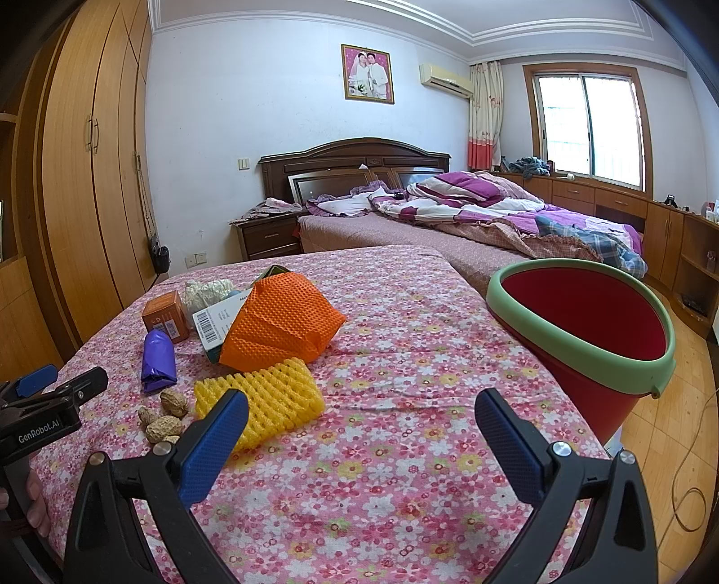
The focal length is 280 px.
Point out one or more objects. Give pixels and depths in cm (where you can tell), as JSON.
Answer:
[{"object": "orange box", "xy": [166, 315], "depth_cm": 23.9}, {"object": "wooden wardrobe", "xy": [81, 180]}, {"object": "cable", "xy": [673, 492]}, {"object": "window", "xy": [615, 131]}, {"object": "floral-sheeted bed", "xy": [404, 342], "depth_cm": 22.5}, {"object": "white barcode box", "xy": [220, 321], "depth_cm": 21.5}]

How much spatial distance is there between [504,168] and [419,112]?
4.196 ft

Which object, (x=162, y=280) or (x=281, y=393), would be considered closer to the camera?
(x=281, y=393)

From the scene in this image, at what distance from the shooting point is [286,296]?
0.207 metres

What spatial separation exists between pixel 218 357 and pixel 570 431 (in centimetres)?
25.8

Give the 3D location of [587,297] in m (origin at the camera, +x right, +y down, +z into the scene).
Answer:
(0.325, -0.022, 0.297)

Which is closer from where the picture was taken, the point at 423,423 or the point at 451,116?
the point at 423,423

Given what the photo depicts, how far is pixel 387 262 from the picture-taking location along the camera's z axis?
42.5 cm

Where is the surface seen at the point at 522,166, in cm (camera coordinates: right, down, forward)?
(185.4, -166.1, 243.4)

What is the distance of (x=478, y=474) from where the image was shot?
0.111 meters

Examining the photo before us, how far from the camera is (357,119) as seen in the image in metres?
2.123

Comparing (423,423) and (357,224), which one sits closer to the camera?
(423,423)

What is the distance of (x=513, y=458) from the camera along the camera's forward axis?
0.069 meters

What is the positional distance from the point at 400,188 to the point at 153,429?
2.707m

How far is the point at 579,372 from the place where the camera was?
153 mm

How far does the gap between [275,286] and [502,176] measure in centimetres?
349.7

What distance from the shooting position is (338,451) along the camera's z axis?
5.40 inches
